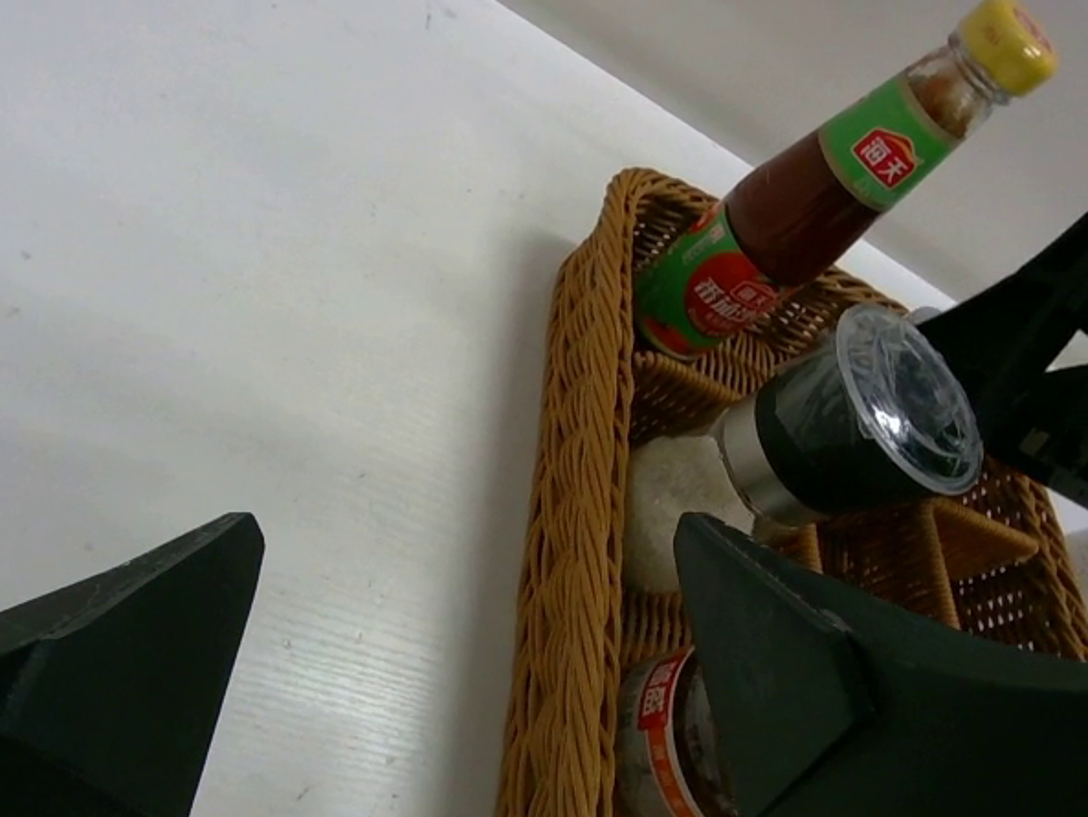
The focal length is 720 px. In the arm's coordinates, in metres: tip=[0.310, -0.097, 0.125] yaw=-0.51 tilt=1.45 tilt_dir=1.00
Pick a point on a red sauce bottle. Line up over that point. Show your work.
Red sauce bottle: at (800, 210)
Going straight down, the gripper lands at: (309, 659)
Error right in the image: about 0.135 m
Error up in the image: about 0.162 m
Image right, in the arm's axes = (cos(yaw), sin(yaw)) = (cos(-0.51), sin(-0.51)) = (0.873, -0.488)
Image up, in the arm's axes = (-sin(yaw), cos(yaw)) = (0.488, 0.873)
Move = error right * image right + error up * image up = 0.135 * (0.873, -0.488) + 0.162 * (0.488, 0.873) = (0.197, 0.076) m
New position = tip + move = (0.310, -0.097) + (0.197, 0.076) = (0.507, -0.021) m
Distance to move = sqrt(0.197^2 + 0.076^2) = 0.211 m
Already lined up (within 0.02 m)? 0.211 >= 0.02, so no
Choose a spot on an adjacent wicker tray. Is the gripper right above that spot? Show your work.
Adjacent wicker tray: at (980, 564)
Going straight down, the gripper lands at: (309, 659)
Error right in the image: about 0.342 m
Error up in the image: about 0.083 m
Image right, in the arm's axes = (cos(yaw), sin(yaw)) = (cos(-0.51), sin(-0.51)) = (0.873, -0.488)
Image up, in the arm's axes = (-sin(yaw), cos(yaw)) = (0.488, 0.873)
Move = error right * image right + error up * image up = 0.342 * (0.873, -0.488) + 0.083 * (0.488, 0.873) = (0.339, -0.094) m
New position = tip + move = (0.310, -0.097) + (0.339, -0.094) = (0.649, -0.191) m
Distance to move = sqrt(0.339^2 + (-0.094)^2) = 0.352 m
Lined up (within 0.02 m)? 0.352 >= 0.02, so no
